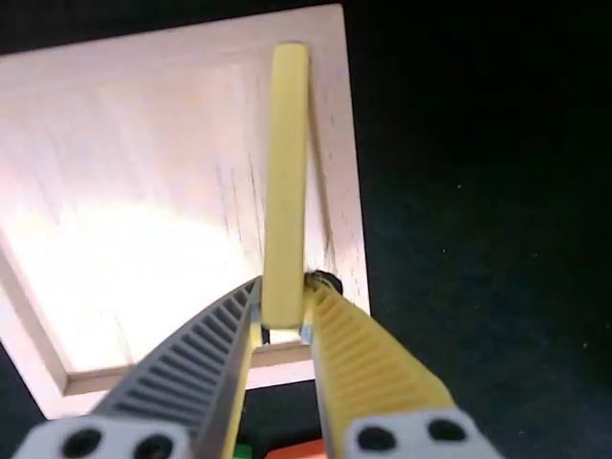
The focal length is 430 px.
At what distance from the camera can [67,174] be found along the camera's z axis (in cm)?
12.5

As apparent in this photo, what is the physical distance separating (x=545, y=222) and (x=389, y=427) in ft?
0.322

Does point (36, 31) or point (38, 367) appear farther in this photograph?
point (38, 367)

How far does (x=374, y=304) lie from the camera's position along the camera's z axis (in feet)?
0.491

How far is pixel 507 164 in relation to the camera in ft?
0.431

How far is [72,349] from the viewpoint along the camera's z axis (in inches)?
5.92

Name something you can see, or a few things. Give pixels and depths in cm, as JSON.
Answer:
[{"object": "square wooden tray", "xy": [123, 209], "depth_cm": 13.1}]

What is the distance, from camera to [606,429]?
7.29 inches

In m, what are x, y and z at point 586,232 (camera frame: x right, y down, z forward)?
(0.094, 0.003, 0.141)

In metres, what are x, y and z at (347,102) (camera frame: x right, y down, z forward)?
(0.014, -0.033, 0.119)

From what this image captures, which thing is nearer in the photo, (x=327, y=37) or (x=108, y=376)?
(x=327, y=37)

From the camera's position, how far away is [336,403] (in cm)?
8.4

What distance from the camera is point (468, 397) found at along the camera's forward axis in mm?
169

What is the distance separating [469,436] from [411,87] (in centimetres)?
8.7

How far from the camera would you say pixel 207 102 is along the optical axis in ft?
0.387

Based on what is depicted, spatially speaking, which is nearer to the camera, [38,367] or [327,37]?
[327,37]

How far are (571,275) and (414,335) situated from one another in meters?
0.056

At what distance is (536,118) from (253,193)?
0.085 metres
